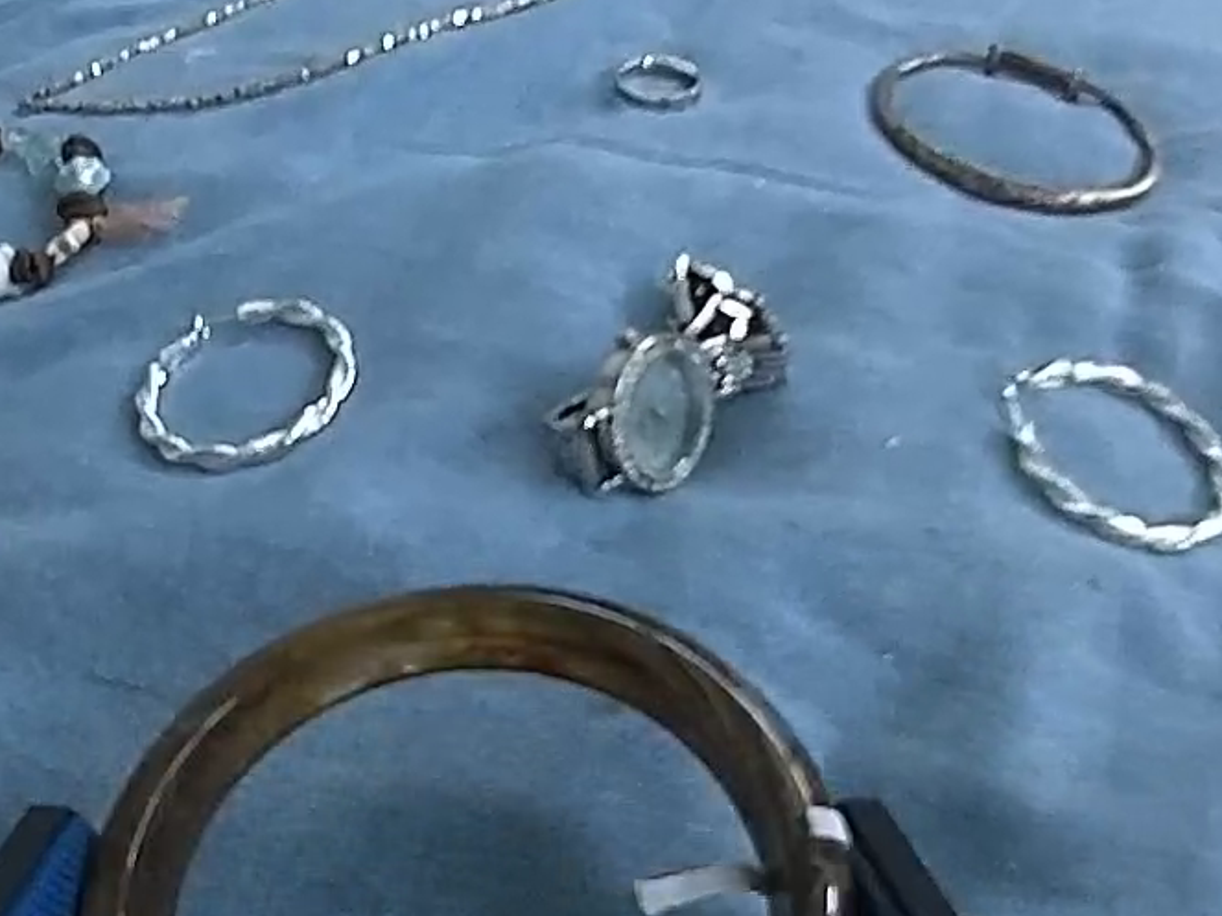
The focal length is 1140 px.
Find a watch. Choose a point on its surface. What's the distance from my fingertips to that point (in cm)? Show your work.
Where the fingertips would meet: at (462, 825), depth ≈ 12.9 cm
Watch: at (638, 432), depth ≈ 16.5 cm
Ahead = object depth − fingertip depth = 16.5 − 12.9 = 3.6 cm
Right of the fingertips ≈ 2.6 cm
Down from the fingertips ≈ -4.8 cm
Straight-line distance = √(ahead² + right² + down²) = √(3.6² + 2.6² + (-4.8)²) = 6.5 cm
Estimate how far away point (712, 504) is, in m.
0.159
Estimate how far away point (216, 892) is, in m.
0.131
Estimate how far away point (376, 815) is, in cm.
13.5
